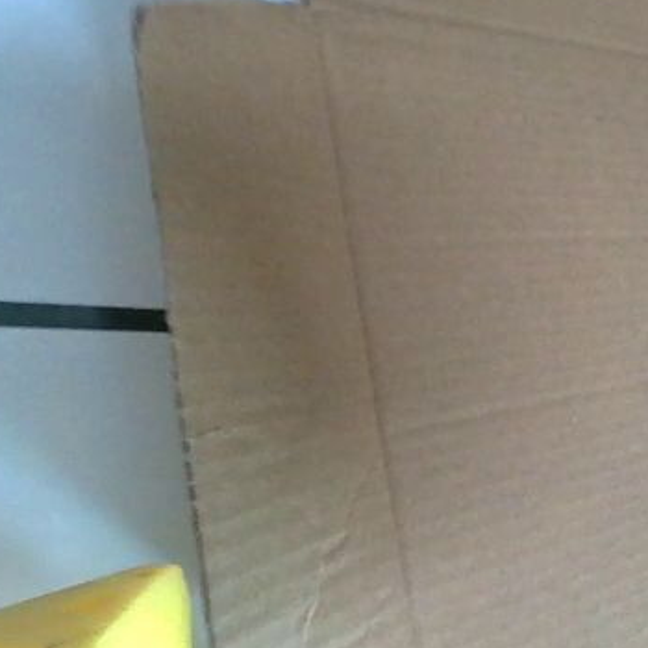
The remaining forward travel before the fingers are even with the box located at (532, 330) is 8.0cm.
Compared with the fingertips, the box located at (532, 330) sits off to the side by 2.5cm right.
